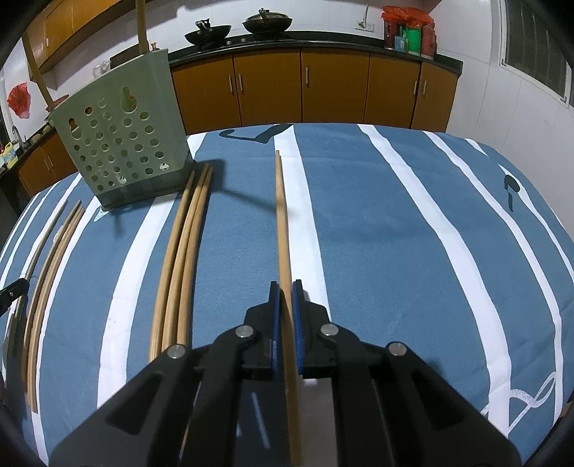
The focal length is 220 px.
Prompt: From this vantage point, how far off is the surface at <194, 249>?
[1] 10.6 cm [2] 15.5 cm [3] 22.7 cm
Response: [2]

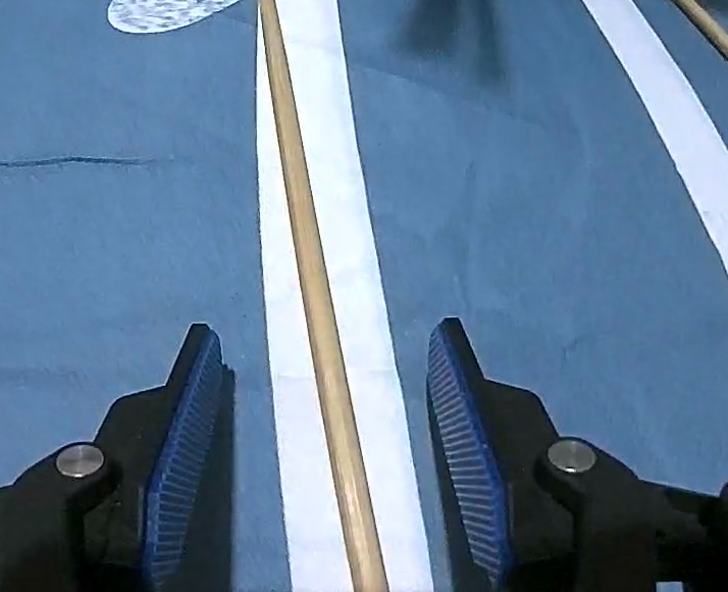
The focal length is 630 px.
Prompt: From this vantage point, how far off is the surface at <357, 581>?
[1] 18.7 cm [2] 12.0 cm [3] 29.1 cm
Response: [2]

